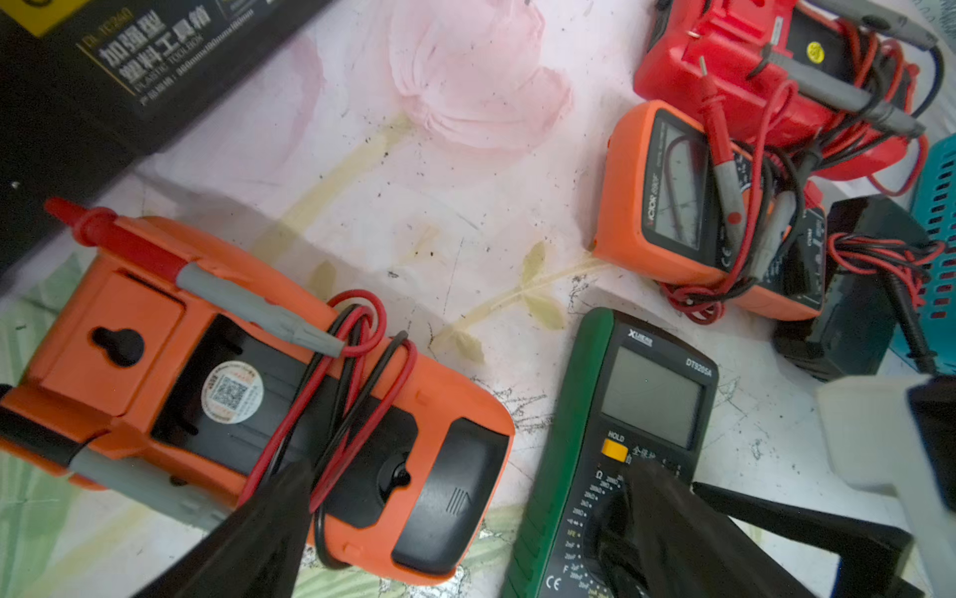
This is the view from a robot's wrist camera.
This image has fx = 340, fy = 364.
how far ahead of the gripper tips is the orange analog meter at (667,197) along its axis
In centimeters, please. approximately 11.1 cm
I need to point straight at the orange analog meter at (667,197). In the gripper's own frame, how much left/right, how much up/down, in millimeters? 100 mm right / 50 mm up
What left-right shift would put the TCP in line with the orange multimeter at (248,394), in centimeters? 7.9 cm left
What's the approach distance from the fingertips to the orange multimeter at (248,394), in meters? approximately 0.028 m
